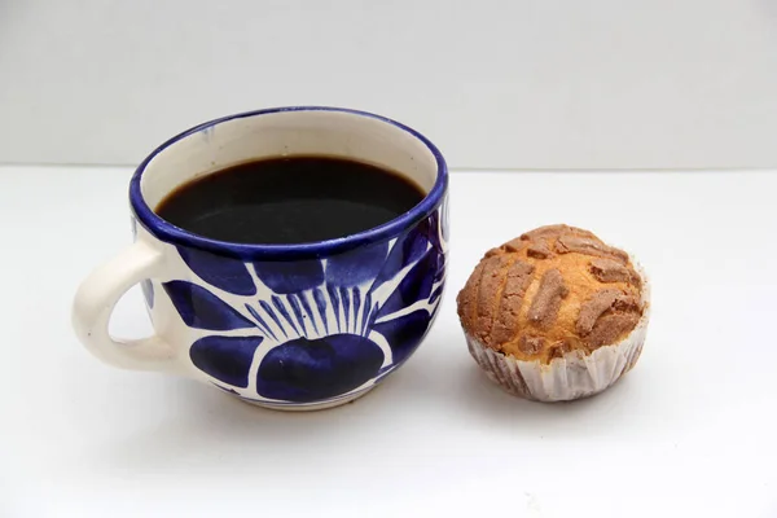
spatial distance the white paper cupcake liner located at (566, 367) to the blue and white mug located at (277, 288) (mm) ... 109
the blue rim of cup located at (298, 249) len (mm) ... 102
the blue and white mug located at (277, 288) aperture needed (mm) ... 102
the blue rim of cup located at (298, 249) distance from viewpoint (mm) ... 486
